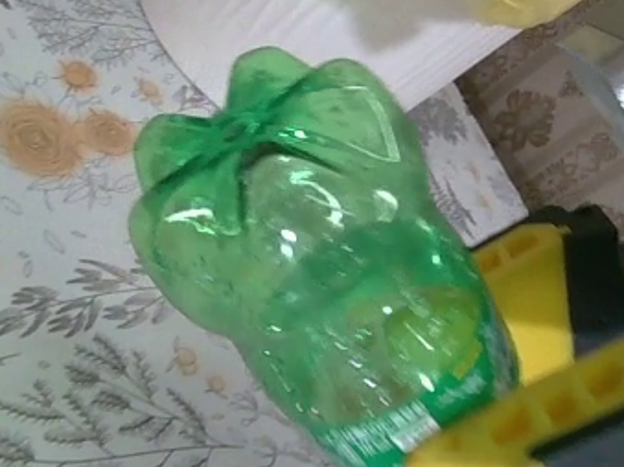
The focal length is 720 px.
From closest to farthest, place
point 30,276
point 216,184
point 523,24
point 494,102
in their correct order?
1. point 216,184
2. point 30,276
3. point 523,24
4. point 494,102

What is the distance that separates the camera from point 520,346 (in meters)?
0.23

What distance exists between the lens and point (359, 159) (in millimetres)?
143

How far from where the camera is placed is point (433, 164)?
23.93 inches

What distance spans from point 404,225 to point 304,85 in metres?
0.04

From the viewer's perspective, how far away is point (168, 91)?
432mm

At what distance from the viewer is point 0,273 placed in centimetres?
30.3

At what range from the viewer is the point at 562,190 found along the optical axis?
2.417ft

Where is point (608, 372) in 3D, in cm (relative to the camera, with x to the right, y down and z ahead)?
(6.7, 3.1, 16.3)

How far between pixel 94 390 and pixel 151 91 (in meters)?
0.19

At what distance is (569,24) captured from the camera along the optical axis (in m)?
0.71

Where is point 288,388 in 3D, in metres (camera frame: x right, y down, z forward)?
(-0.006, 0.038, 0.179)

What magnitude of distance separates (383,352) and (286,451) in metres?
0.21

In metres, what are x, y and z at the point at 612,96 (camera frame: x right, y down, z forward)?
(0.069, -0.031, 0.160)

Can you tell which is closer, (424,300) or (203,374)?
(424,300)

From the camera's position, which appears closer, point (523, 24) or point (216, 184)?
point (216, 184)

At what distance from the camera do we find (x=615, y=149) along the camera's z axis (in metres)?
0.70

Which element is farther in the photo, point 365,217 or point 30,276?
point 30,276

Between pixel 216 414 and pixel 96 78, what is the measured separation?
19.6 centimetres

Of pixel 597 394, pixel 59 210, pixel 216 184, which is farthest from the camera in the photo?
pixel 59 210

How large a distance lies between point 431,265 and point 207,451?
19.8 cm

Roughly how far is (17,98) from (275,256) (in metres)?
0.26

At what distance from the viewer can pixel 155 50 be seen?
0.44 meters
